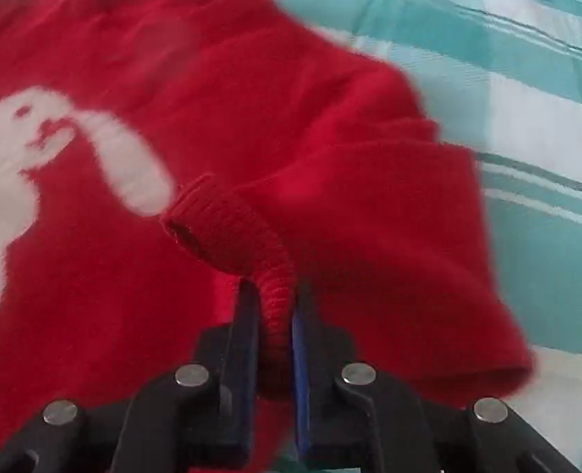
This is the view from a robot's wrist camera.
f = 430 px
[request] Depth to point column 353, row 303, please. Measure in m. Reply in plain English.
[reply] Relative to the camera, point column 353, row 303 sits at a depth of 0.149 m.
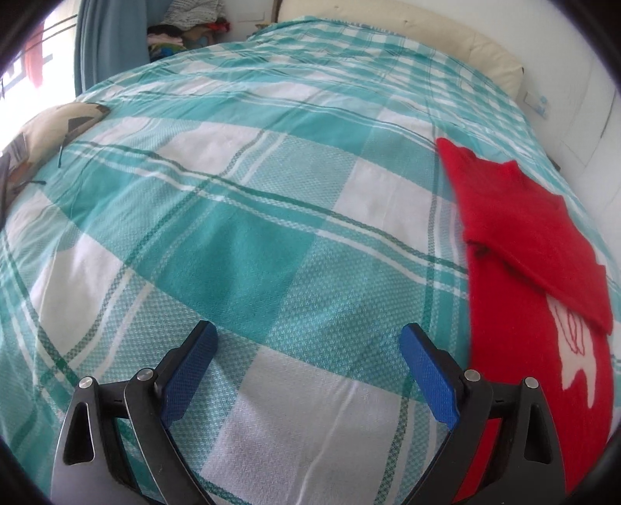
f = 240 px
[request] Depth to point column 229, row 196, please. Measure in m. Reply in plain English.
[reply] Relative to the camera, point column 229, row 196 sits at a depth of 0.156 m.
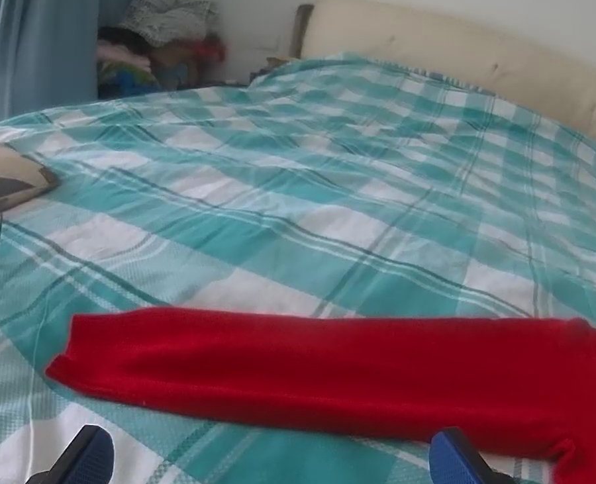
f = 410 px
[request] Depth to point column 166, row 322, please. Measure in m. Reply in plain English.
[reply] Relative to the camera, point column 166, row 322 sits at a depth of 0.250 m.
